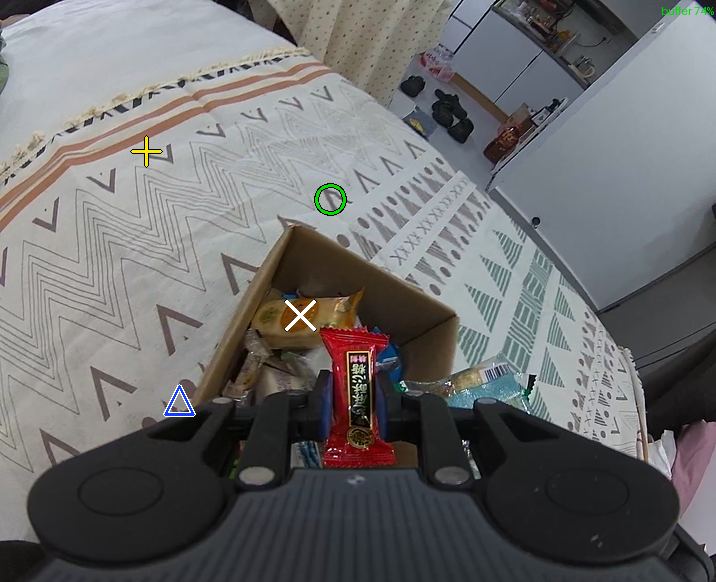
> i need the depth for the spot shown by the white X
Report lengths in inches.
9.5 in.
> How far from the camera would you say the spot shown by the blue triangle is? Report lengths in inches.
9.3 in.
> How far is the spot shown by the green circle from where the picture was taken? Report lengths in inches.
16.0 in.
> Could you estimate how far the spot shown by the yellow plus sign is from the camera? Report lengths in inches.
12.7 in.
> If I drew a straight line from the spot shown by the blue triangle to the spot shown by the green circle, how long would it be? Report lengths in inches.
11.4 in.
